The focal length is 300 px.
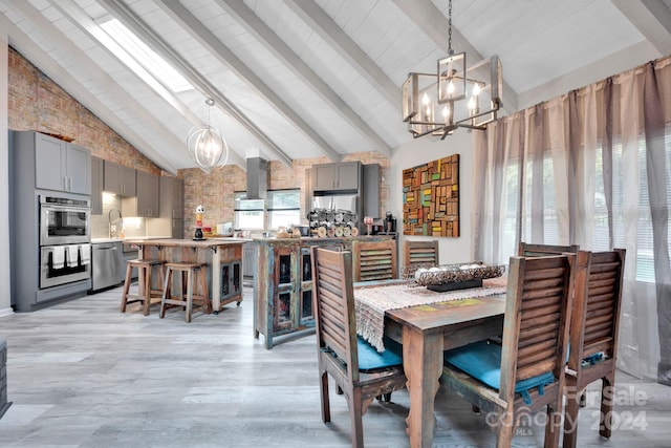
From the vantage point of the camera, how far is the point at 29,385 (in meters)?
2.01

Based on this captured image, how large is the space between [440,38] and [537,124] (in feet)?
3.90

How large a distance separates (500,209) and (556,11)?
1703 mm

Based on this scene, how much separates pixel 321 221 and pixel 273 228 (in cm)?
312

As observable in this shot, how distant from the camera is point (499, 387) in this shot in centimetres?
117

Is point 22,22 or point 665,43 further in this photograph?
point 22,22

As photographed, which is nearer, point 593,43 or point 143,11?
point 593,43

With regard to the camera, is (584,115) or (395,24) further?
(395,24)

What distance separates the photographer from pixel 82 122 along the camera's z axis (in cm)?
532

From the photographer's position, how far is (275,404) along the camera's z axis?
1.84m

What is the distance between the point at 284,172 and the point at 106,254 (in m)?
3.37

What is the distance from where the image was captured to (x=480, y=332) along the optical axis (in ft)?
4.54

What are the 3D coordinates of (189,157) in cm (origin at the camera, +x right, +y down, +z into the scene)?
(-319, -144, 654)

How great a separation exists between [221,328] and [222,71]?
3533mm

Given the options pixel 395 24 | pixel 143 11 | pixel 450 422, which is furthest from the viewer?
pixel 143 11

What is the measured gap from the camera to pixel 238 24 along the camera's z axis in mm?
3480

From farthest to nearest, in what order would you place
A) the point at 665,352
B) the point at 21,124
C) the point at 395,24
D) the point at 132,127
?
the point at 132,127
the point at 21,124
the point at 395,24
the point at 665,352

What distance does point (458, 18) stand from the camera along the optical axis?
8.61 ft

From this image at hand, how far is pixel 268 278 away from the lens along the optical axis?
2695 mm

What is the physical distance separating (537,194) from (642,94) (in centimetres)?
97

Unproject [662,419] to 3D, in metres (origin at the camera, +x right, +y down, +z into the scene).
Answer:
(1.86, 1.11, 1.71)

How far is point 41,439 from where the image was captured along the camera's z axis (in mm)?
1532

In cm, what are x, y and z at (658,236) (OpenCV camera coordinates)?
(221, 9, 205)
